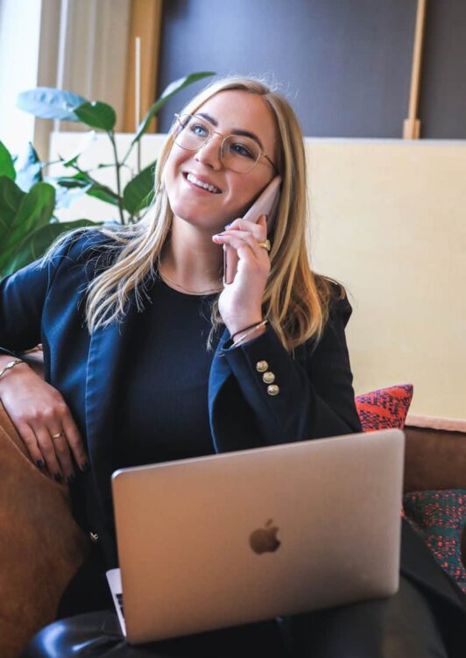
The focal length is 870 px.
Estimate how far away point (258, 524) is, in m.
0.992
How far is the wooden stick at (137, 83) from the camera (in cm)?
315.6
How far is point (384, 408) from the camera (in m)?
1.731
